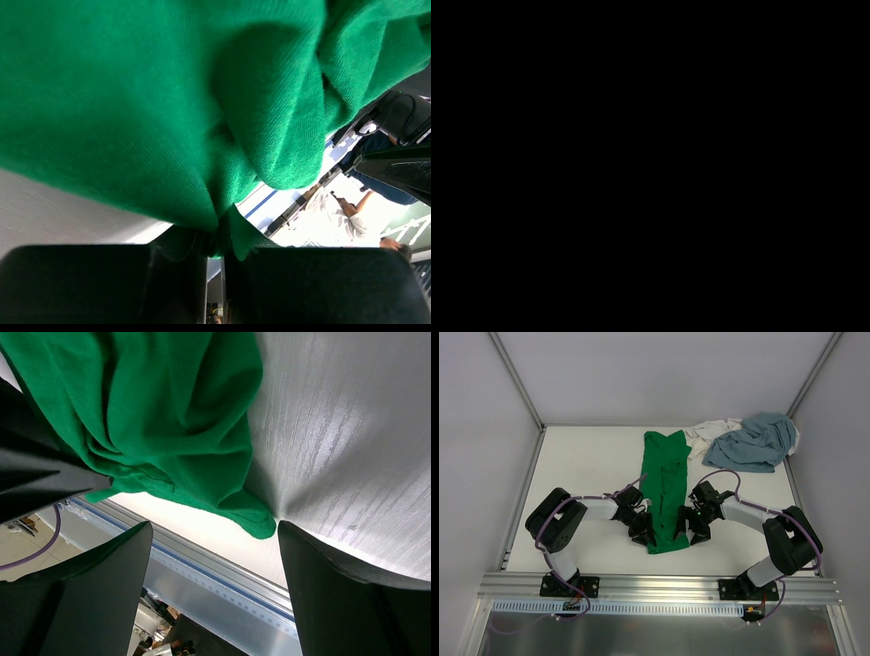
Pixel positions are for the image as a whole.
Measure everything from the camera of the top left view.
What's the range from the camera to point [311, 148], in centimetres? Approximately 9.5 cm.
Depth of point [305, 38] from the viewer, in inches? Approximately 2.8 in.
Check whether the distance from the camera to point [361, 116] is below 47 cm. Yep.
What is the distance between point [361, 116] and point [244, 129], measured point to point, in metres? Approximately 0.339 m.
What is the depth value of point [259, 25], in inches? Approximately 2.7 in.
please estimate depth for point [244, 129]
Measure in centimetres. Approximately 8.8 cm.
